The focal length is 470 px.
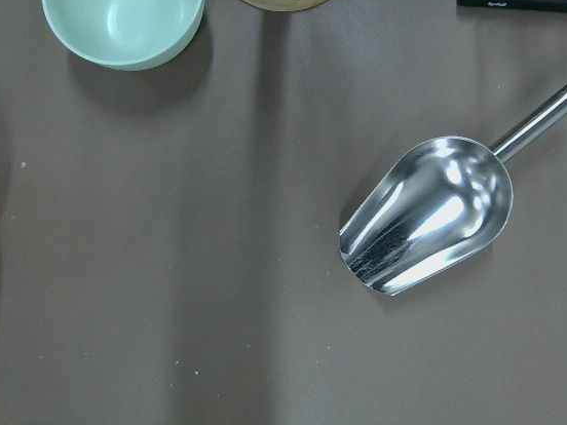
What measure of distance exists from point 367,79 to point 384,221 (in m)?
0.13

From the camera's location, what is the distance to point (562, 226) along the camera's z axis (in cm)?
39.9

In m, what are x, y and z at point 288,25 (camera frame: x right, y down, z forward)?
(0.004, -0.170, 0.434)

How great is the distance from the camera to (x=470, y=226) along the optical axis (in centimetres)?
38.2

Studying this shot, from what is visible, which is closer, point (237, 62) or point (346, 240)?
point (346, 240)

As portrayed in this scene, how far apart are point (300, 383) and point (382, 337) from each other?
0.08 metres

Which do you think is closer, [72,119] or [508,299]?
[508,299]

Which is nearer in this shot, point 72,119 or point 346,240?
point 346,240

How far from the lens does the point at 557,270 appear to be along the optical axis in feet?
1.30

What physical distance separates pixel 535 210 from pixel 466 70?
0.450 feet

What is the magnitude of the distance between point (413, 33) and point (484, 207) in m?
0.17

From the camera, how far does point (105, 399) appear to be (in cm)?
42.1

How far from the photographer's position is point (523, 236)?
1.316ft

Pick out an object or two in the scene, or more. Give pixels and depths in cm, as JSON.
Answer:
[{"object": "pale green bowl", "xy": [123, 13], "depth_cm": 43.9}, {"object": "metal scoop", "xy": [428, 214], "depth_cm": 38.8}]

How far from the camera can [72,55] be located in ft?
1.47

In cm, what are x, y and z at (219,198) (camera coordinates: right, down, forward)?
(-5.7, -1.2, 42.7)

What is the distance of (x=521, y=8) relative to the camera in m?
0.42

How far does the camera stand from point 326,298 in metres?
0.41
